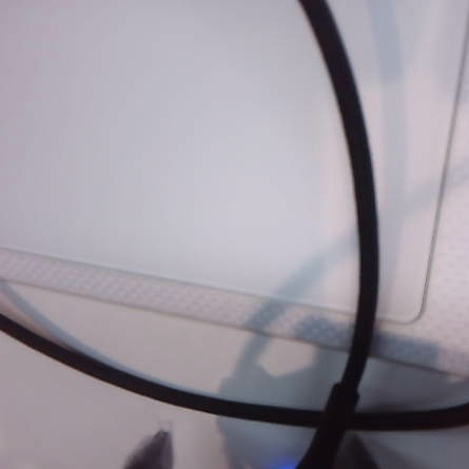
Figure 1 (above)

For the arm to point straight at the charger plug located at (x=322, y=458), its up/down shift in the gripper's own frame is 0.4 cm down.
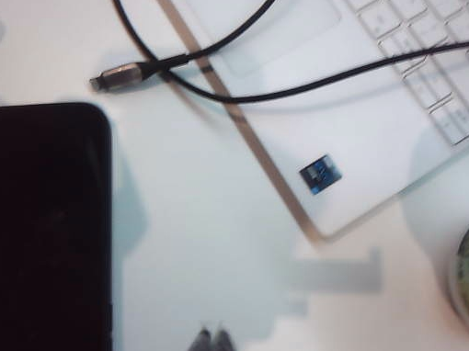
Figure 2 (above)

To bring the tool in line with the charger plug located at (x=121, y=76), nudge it left.
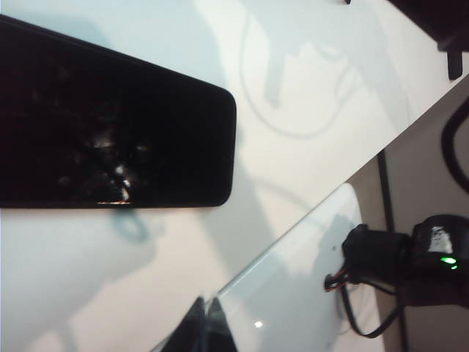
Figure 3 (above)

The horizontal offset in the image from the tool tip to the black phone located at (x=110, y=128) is 5.7 cm to the left.
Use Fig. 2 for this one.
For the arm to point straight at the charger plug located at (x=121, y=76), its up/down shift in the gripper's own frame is 1.2 cm up.
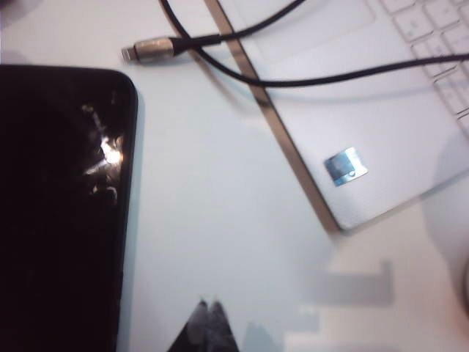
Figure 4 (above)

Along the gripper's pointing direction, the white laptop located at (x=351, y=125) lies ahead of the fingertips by 9.7 cm.
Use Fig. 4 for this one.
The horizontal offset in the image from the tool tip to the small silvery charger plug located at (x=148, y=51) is 3.9 cm to the left.
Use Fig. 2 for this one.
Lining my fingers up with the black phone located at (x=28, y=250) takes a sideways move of 9.2 cm to the left.
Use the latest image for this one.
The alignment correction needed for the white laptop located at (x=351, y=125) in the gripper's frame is 6.4 cm to the right and 1.5 cm up.
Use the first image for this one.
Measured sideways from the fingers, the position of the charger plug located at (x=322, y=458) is 1.3 cm to the right.
